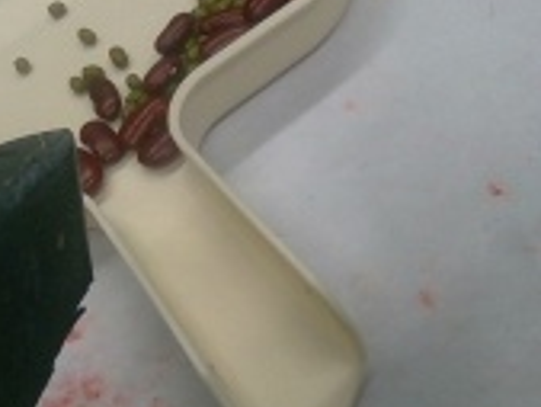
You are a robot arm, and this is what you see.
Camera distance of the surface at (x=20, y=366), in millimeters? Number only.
86
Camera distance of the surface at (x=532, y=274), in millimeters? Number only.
139
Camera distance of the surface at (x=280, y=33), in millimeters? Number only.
168
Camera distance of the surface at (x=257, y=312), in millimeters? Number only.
149
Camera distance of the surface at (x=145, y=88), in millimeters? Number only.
183
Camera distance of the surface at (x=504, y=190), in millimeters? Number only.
149
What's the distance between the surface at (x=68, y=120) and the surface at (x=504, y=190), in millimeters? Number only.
115
